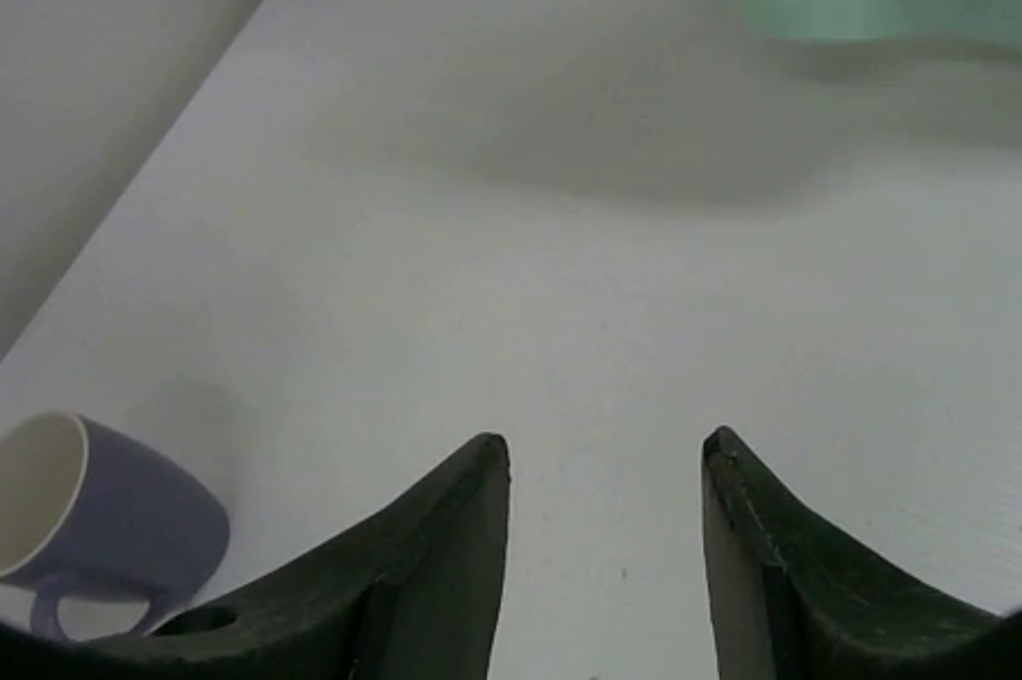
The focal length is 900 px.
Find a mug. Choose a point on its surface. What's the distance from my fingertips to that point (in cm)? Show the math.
Where the fingertips would meet: pixel (602, 453), depth: about 14.9 cm
Mug: pixel (76, 510), depth: about 39.4 cm
Ahead = object depth - fingertip depth = 39.4 - 14.9 = 24.5 cm
Right of the fingertips: about -24.2 cm
Down from the fingertips: about 5.8 cm
Total distance = sqrt(ahead^2 + right^2 + down^2) = sqrt(24.5^2 + (-24.2)^2 + 5.8^2) = 34.9 cm
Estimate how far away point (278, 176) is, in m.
0.63
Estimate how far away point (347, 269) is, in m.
0.55
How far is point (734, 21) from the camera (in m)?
0.53
